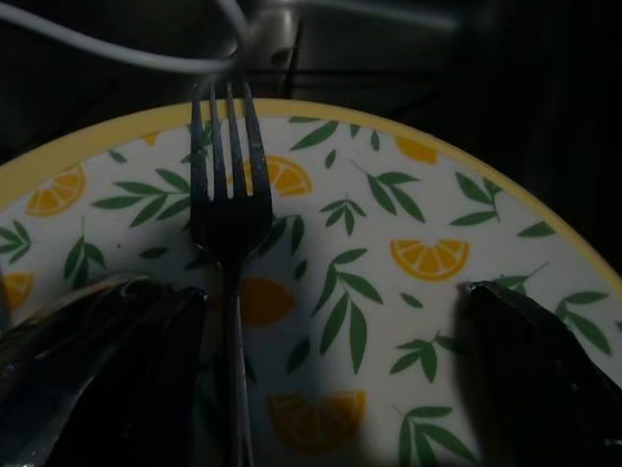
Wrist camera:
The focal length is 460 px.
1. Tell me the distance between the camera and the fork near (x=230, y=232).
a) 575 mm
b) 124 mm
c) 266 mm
b
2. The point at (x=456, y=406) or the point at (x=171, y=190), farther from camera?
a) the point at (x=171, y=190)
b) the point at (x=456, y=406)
a
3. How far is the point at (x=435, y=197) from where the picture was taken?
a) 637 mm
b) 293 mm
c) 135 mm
c
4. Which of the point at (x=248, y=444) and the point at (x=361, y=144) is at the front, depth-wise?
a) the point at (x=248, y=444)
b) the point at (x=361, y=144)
a
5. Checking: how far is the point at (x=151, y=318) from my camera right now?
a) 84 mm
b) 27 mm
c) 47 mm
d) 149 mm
a
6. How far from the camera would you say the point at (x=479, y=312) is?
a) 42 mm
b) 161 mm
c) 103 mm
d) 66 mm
c
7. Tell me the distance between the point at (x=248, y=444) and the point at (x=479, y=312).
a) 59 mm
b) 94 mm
a
